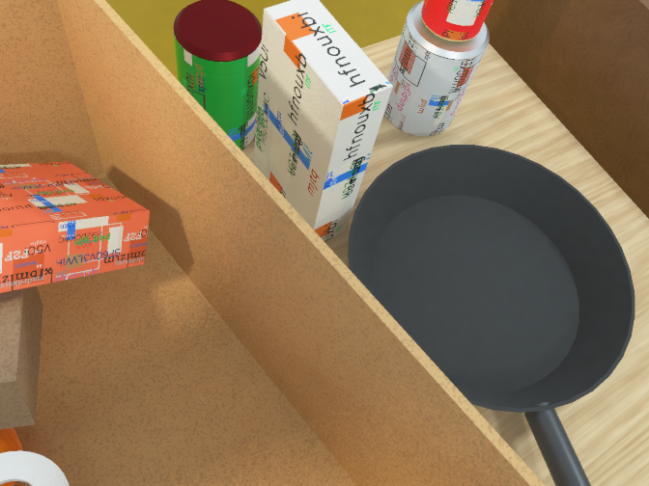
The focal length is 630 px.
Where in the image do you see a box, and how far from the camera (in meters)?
(316,113), 0.410 meters

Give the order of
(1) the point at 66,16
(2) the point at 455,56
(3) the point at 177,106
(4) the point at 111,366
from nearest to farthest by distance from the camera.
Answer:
(3) the point at 177,106
(1) the point at 66,16
(4) the point at 111,366
(2) the point at 455,56

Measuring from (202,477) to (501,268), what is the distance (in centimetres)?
29.8

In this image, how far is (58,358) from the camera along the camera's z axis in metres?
0.456

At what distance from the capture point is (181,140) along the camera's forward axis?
1.129ft

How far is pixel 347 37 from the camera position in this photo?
0.406 metres

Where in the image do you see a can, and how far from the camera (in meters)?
(221, 63), 0.466 meters

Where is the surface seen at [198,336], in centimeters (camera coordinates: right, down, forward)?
(-9.5, 7.0, 47.8)

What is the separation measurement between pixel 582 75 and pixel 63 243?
564mm

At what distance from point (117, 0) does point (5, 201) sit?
4.557 feet

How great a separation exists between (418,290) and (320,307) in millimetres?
223

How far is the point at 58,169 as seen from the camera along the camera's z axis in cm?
43.0

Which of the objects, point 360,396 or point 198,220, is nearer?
point 360,396

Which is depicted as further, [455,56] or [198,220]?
[455,56]

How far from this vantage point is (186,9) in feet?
1.573

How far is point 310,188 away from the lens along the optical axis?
471mm

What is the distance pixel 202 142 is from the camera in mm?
321

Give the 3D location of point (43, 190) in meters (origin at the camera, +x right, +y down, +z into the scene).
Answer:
(-0.170, -0.032, 0.389)

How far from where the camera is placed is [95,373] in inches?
17.89

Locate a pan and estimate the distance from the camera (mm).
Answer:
[498,282], 537 mm
